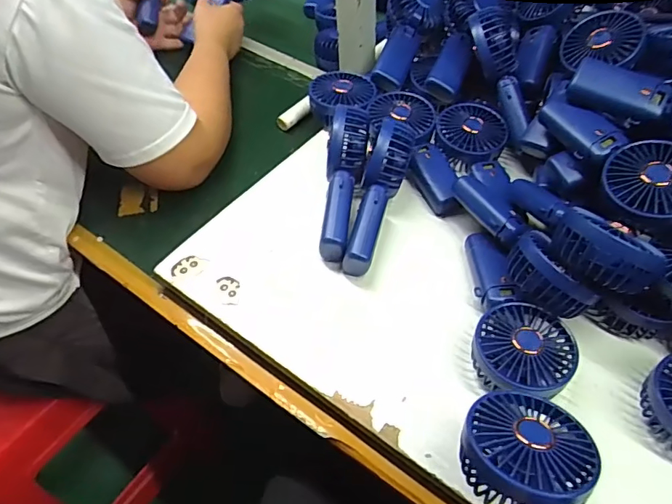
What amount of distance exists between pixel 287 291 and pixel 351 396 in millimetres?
129

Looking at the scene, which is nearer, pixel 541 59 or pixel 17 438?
pixel 541 59

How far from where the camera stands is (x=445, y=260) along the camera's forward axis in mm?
511

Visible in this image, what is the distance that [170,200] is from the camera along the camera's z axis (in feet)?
2.08

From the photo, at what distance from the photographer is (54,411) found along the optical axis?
769 mm

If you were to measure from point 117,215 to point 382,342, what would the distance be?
1.212ft

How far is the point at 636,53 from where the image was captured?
0.50 m

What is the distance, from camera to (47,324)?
63.6 cm

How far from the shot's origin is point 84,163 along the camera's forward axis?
62.0 centimetres

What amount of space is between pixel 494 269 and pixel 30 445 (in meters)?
0.71

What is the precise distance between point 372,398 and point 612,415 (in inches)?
8.32

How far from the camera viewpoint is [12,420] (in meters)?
0.75

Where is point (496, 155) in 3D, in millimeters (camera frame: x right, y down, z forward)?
(198, -118, 589)

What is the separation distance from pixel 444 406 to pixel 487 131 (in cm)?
33.7

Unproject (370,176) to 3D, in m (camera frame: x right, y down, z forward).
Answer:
(0.037, -0.081, 0.523)

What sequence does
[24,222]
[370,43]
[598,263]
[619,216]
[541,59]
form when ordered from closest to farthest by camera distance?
[598,263], [619,216], [24,222], [541,59], [370,43]

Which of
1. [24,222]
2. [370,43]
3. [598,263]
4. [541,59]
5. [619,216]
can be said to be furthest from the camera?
[370,43]

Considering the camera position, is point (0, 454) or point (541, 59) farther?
point (0, 454)

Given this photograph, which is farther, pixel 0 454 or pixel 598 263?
pixel 0 454

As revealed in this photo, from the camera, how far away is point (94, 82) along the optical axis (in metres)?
0.48

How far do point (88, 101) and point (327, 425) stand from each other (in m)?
0.38

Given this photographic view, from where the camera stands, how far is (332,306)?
1.614ft

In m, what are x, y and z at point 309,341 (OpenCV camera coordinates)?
(-0.024, 0.086, 0.472)
